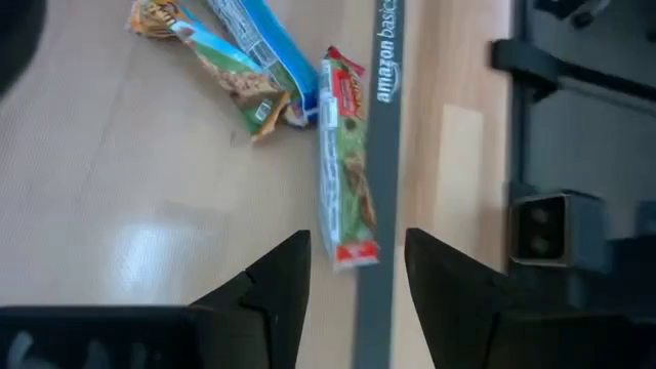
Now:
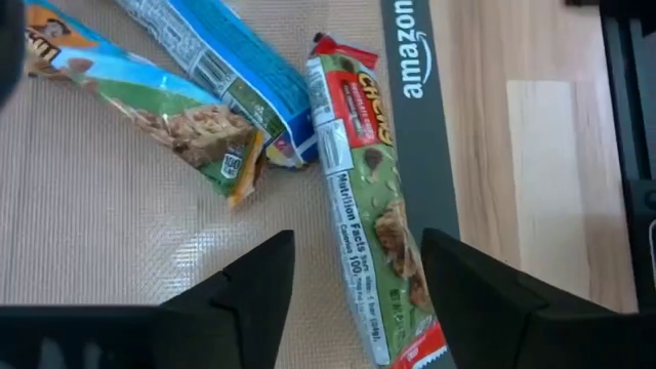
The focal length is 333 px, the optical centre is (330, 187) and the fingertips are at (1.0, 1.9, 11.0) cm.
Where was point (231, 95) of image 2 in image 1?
[270, 71]
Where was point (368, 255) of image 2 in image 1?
[337, 180]
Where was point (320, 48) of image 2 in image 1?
[330, 55]
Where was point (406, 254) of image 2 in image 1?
[360, 181]
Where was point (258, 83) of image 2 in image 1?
[290, 67]
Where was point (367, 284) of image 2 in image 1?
[333, 196]
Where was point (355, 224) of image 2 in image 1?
[332, 160]
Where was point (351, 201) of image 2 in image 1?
[332, 146]
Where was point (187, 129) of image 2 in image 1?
[241, 83]
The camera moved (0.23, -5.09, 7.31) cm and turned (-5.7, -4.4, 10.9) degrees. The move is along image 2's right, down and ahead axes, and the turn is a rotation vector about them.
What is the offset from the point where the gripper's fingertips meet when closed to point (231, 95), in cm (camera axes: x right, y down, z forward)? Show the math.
Same point in image 1: (270, 71)
Lens distortion: small
Without the rotation = (270, 71) rotated by (5.7, 4.4, -10.9) degrees = (270, 46)
Shift in y = 46 - 95 = -49 px
Pixels from centre = 46 - 187 = -141 px
Depth = (focal length · move down - pixels from centre · move ahead) / shift = (333 · (-5.09) - (-141) · 7.31) / (-49) = (-1694.97 - (-1030.71)) / (-49) = -664.26 / (-49) = 13.6 cm
Right of the camera = (x - centre x) · depth / focal length = (231 - 330) · 13.6 / 333 = -4.0 cm
Down from the camera = (y - centre y) · depth / focal length = (95 - 187) · 13.6 / 333 = -3.8 cm
From the fingertips = (right, down, depth) - fingertips = (-4.0, -3.8, 13.6) - (1.0, 1.9, 11.0) = (-5.0, -5.7, 2.6) cm
Between the fingers? no
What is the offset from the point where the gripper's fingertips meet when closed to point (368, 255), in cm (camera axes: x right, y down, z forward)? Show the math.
Same point in image 1: (337, 180)
Lens distortion: small
Without the rotation = (337, 180) rotated by (5.7, 4.4, -10.9) degrees = (358, 143)
Shift in y = 143 - 255 = -112 px
Pixels from centre = 143 - 187 = -44 px
Depth = (focal length · move down - pixels from centre · move ahead) / shift = (333 · (-5.09) - (-44) · 7.31) / (-112) = (-1694.97 - (-321.64)) / (-112) = -1373.33 / (-112) = 12.3 cm
Right of the camera = (x - centre x) · depth / focal length = (368 - 330) · 12.3 / 333 = 1.4 cm
Down from the camera = (y - centre y) · depth / focal length = (255 - 187) · 12.3 / 333 = 2.5 cm
From the fingertips = (right, down, depth) - fingertips = (1.4, 2.5, 12.3) - (1.0, 1.9, 11.0) = (0.4, 0.6, 1.3) cm
Between the fingers? maybe
